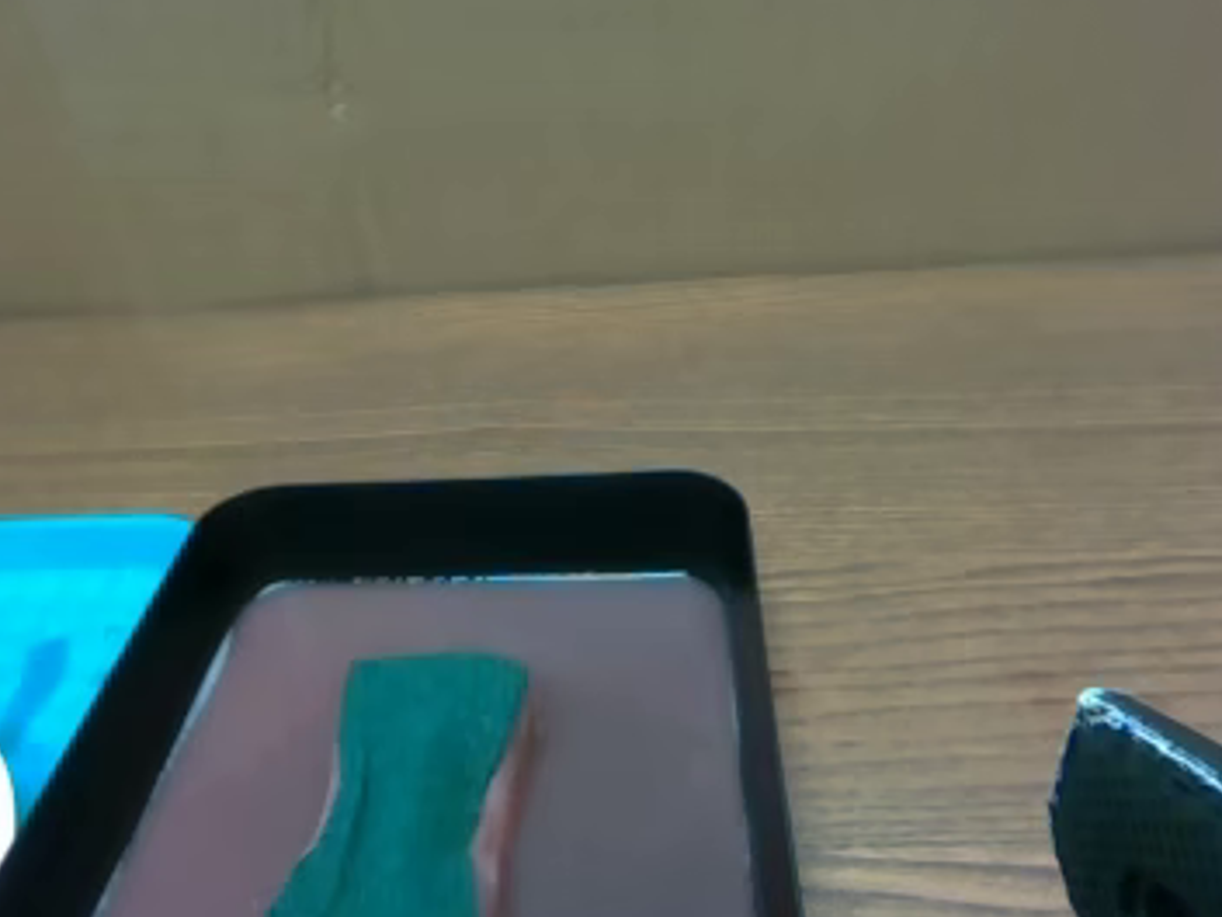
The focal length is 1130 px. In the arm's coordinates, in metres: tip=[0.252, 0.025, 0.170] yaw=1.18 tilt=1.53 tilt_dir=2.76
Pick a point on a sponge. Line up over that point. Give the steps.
Sponge: pixel (400, 793)
Where the gripper would land: below the picture
Error right in the picture ≈ -0.048 m
Error up in the picture ≈ 0.139 m
Picture right, in the arm's axes = (cos(yaw), sin(yaw)) = (cos(1.18), sin(1.18)) = (0.381, 0.925)
Picture up, in the arm's axes = (-sin(yaw), cos(yaw)) = (-0.925, 0.381)
Move = error right × picture right + error up × picture up = -0.048 × (0.381, 0.925) + 0.139 × (-0.925, 0.381) = (-0.147, 0.009) m
Target = tip + move = (0.252, 0.025) + (-0.147, 0.009) = (0.105, 0.034) m
Distance to move = √((-0.147)² + 0.009²) = 0.147 m
Already lined up (within 0.02 m)? 0.147 ≥ 0.02, so no
